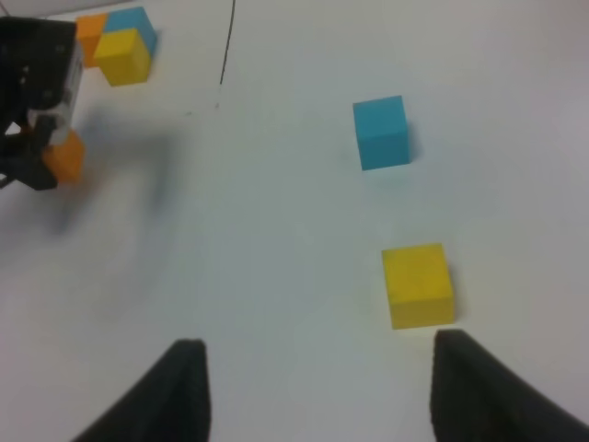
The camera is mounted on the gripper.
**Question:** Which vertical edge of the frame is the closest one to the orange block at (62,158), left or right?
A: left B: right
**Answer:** A

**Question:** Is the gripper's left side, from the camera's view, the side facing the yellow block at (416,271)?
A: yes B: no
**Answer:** B

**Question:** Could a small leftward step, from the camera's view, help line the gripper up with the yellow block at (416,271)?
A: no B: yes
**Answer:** A

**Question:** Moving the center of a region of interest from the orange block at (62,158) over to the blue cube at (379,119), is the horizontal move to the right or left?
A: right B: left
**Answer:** A

